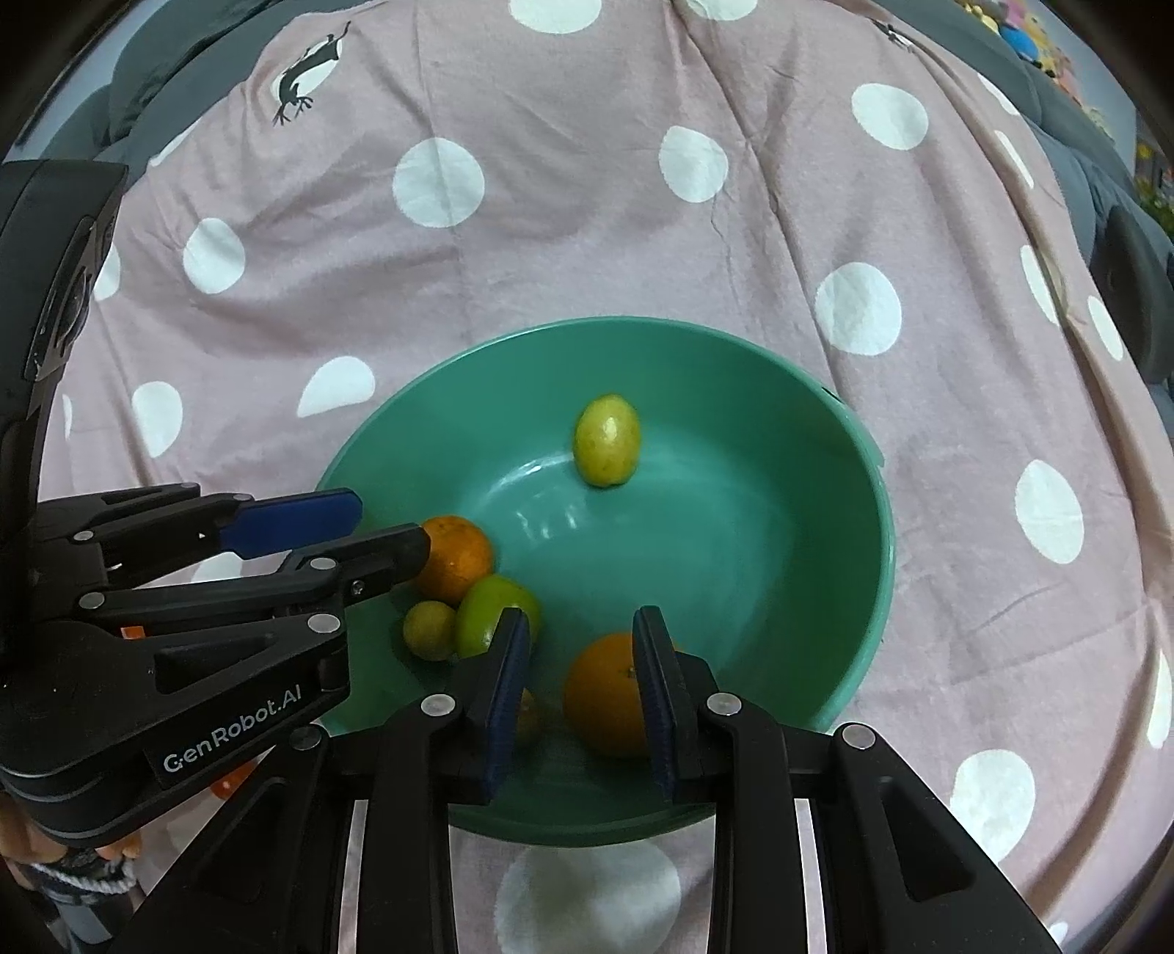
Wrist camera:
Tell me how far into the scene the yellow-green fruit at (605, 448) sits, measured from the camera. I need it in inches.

~8.4 in

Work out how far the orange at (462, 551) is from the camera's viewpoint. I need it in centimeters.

~18.7 cm

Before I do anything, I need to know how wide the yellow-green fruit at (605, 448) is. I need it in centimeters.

~3.2 cm

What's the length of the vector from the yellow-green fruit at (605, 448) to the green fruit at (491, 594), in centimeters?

~8.7 cm

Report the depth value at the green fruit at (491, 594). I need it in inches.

~6.8 in

